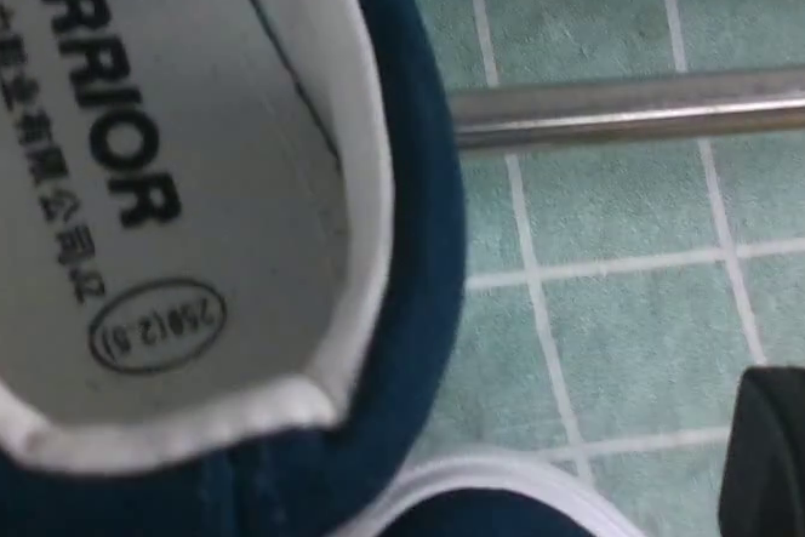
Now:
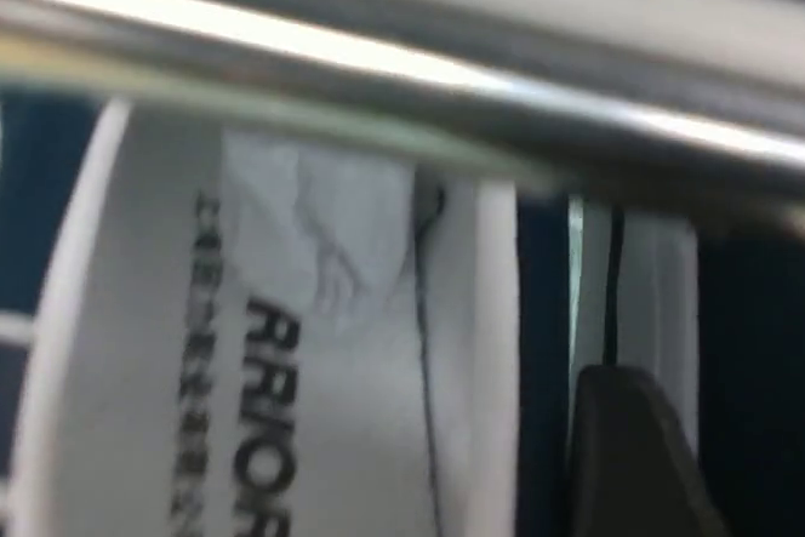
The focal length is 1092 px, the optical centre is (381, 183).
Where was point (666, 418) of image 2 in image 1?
on the gripper
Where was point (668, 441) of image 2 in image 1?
on the gripper
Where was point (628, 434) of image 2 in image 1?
on the gripper
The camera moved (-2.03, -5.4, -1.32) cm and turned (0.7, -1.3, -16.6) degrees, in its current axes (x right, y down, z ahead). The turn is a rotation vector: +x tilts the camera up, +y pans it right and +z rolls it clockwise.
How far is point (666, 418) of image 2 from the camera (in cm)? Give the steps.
In image 1: it moves with the camera, so can't triangulate
Estimated depth ≈ 10.2 cm
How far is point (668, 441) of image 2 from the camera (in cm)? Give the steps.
In image 1: it moves with the camera, so can't triangulate
Estimated depth ≈ 9.9 cm
